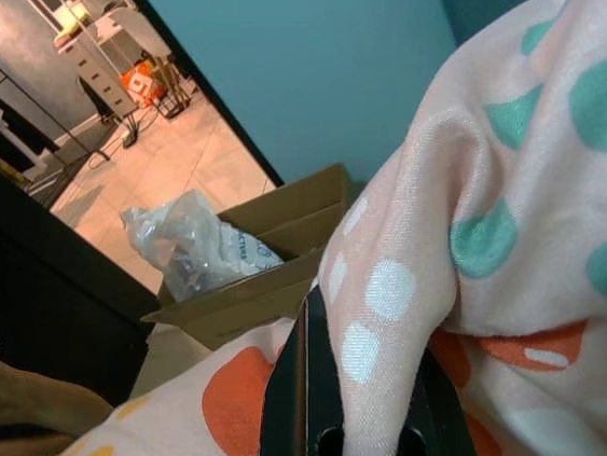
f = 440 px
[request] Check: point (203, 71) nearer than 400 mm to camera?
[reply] No.
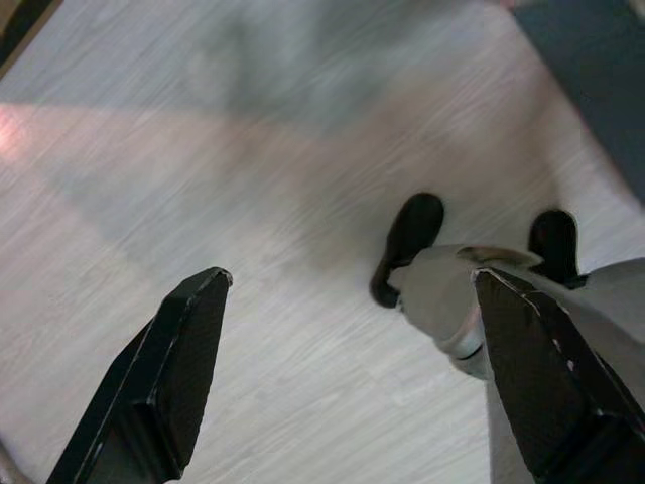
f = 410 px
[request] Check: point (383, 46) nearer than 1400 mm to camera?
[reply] Yes.
